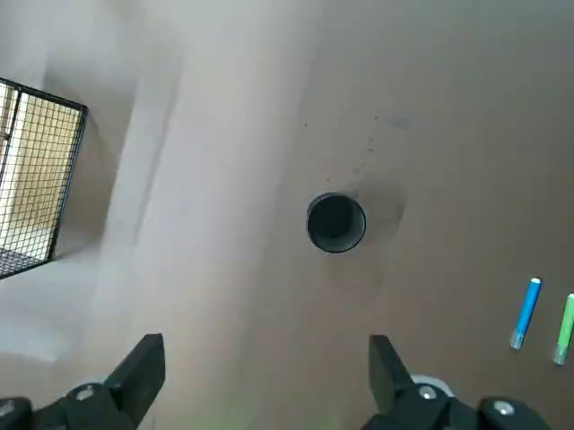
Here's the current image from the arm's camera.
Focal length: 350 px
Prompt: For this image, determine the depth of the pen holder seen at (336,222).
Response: Around 60.6 cm

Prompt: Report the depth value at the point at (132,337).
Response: Around 66.1 cm

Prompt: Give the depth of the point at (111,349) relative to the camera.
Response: Around 66.5 cm

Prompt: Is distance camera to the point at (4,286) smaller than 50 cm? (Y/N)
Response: N

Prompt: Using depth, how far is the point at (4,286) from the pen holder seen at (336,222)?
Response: Around 63.8 cm

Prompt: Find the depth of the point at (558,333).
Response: Around 63.5 cm

